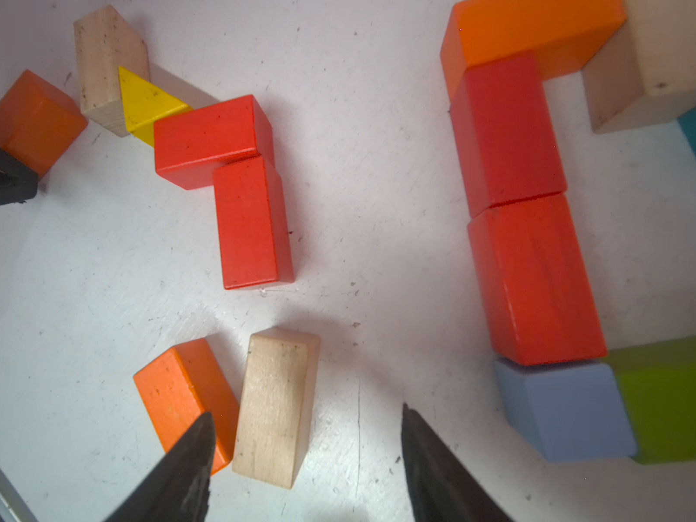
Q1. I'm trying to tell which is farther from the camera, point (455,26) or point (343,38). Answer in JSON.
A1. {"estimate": "point (343,38)"}

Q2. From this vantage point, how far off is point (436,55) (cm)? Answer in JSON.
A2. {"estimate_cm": 16.8}

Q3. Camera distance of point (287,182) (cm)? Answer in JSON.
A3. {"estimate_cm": 16.8}

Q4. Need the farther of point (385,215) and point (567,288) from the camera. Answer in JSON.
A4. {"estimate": "point (385,215)"}

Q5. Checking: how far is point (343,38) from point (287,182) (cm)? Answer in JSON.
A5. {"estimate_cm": 8.6}

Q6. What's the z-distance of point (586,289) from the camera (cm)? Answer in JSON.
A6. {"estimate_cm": 12.3}

